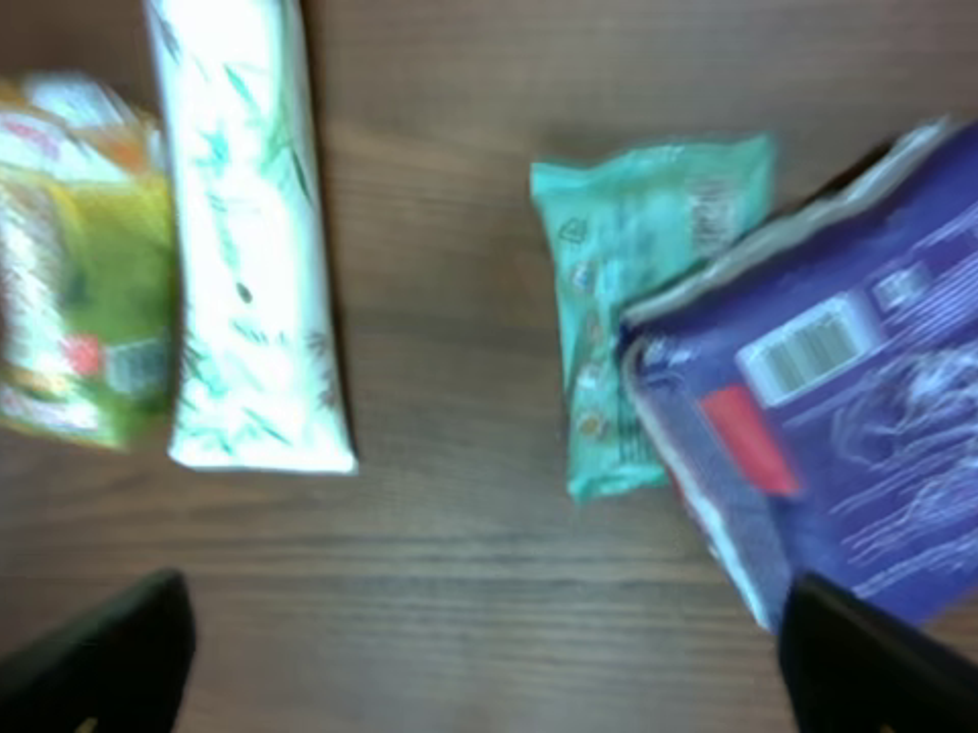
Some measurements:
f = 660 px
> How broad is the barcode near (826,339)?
about 1.9 centimetres
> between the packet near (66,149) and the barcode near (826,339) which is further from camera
the packet
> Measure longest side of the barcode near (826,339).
about 3.6 centimetres
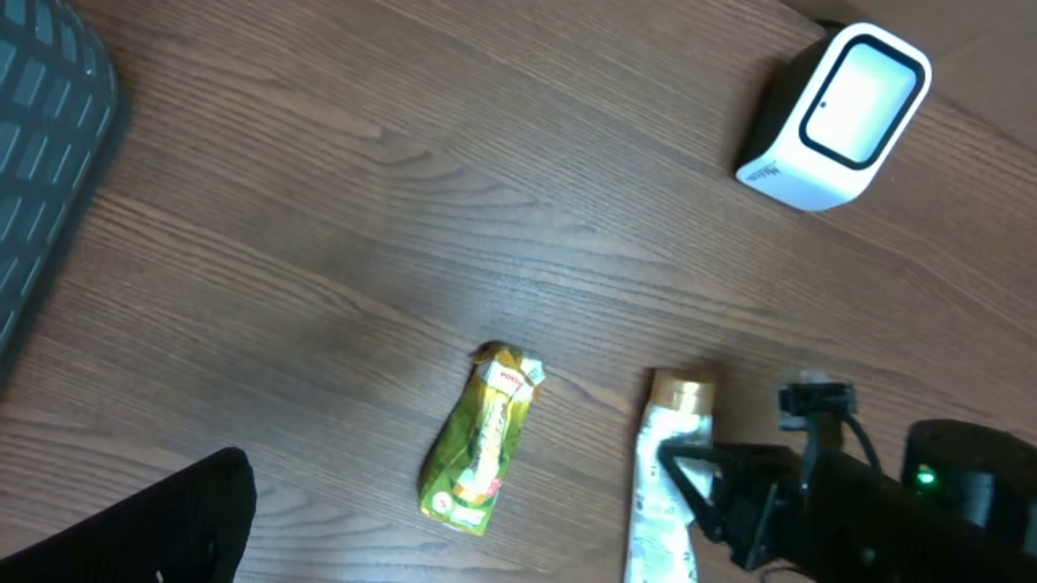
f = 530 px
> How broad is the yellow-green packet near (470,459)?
about 5.4 centimetres
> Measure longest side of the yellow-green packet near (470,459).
about 13.6 centimetres
